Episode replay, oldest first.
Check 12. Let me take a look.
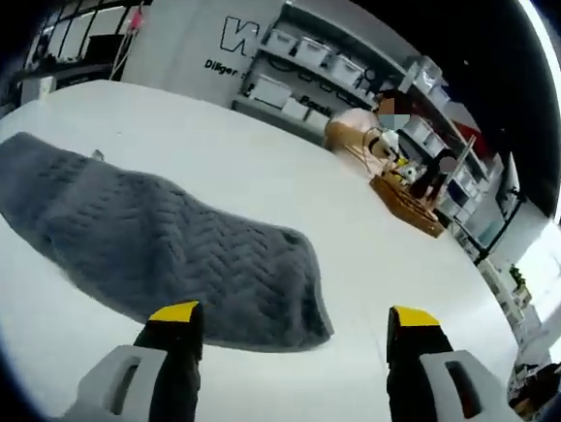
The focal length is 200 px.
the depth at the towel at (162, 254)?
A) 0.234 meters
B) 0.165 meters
B
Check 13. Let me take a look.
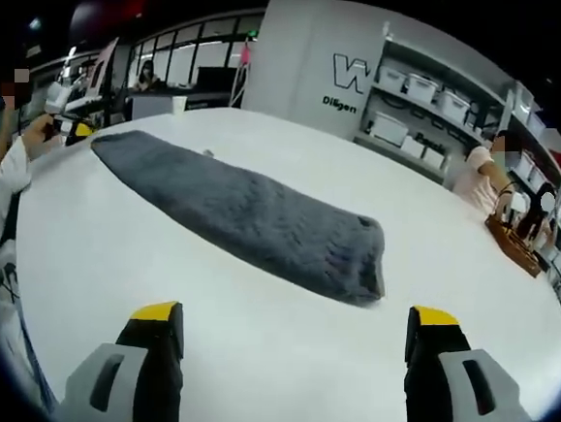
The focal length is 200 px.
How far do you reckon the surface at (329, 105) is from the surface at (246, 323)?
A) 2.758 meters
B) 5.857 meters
A
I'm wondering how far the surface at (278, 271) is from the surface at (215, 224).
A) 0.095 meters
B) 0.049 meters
A
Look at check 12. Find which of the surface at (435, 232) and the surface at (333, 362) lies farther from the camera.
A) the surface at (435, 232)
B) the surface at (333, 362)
A
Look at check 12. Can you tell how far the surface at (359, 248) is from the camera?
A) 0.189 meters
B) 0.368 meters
B
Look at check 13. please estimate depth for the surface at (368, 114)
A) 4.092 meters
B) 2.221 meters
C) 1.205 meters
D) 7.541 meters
B
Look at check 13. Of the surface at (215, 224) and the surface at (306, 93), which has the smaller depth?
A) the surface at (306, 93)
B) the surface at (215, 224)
B
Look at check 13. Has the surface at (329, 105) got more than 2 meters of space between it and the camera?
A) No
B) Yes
B
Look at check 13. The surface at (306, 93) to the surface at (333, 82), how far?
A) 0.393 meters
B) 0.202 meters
A
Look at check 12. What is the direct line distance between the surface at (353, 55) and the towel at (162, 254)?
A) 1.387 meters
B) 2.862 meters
B
